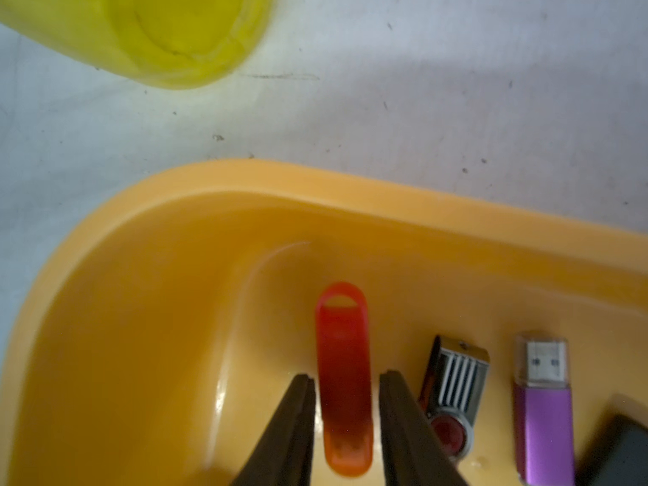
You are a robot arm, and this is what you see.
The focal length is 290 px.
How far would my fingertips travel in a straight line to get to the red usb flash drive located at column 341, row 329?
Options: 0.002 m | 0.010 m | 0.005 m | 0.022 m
0.022 m
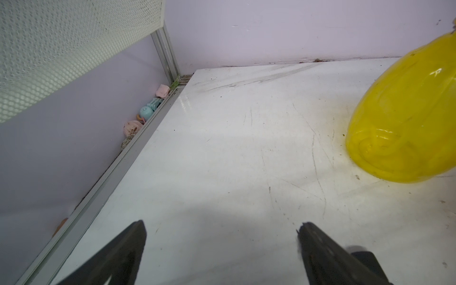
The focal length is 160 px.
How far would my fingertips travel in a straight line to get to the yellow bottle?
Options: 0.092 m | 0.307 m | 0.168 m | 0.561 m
0.168 m
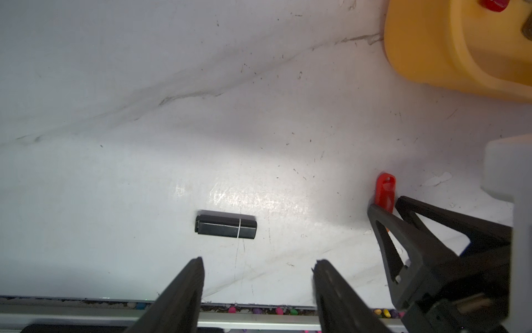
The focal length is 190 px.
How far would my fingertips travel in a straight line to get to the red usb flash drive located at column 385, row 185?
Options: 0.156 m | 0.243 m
0.156 m
